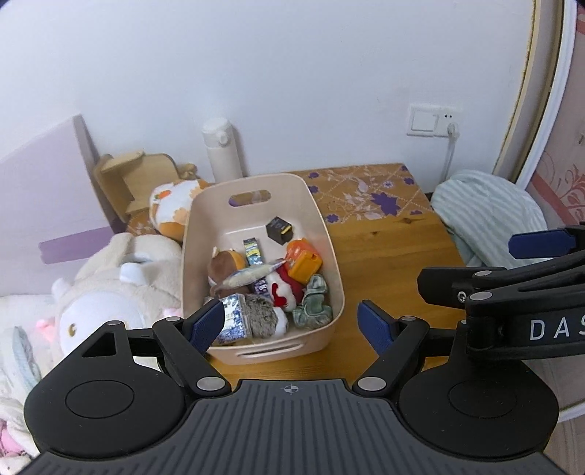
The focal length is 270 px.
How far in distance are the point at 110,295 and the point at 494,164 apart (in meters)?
1.07

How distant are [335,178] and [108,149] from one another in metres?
0.58

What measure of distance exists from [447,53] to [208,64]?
1.774ft

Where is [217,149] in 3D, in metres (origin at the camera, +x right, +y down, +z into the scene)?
(-0.157, -0.194, 0.539)

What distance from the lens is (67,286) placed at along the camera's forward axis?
31.2 cm

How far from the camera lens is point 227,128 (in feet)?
1.72

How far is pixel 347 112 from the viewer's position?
0.58 meters

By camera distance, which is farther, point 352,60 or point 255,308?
point 352,60

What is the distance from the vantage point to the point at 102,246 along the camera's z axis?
0.63 meters

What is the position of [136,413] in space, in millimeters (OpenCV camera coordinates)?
(-35, 39, 45)

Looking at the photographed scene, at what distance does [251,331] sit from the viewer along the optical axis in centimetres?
35.6

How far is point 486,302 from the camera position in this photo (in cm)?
6.4

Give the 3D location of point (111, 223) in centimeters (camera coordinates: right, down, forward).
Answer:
(-46.7, -4.8, 59.8)

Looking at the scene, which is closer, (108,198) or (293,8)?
(293,8)

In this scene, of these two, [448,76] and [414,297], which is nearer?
[414,297]

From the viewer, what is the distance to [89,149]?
50.1cm

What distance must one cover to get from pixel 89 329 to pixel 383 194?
2.058 ft

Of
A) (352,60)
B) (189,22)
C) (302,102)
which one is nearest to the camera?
(189,22)

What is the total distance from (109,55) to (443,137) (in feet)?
2.78

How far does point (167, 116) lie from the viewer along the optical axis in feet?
1.72

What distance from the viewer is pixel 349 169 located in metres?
0.68

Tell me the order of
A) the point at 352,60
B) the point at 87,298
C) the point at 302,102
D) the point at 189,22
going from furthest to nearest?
1. the point at 302,102
2. the point at 352,60
3. the point at 189,22
4. the point at 87,298

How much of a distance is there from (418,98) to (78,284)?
794mm
